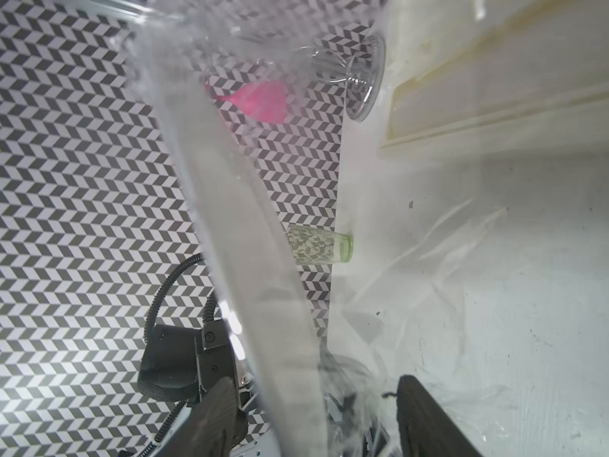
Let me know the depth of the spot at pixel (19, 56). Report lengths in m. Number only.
0.46

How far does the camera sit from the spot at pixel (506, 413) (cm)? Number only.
22

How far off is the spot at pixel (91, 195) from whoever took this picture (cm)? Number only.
51

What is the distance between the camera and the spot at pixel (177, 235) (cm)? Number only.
56

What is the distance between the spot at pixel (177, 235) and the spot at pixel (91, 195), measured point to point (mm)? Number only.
184

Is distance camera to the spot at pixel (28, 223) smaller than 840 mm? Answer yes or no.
yes

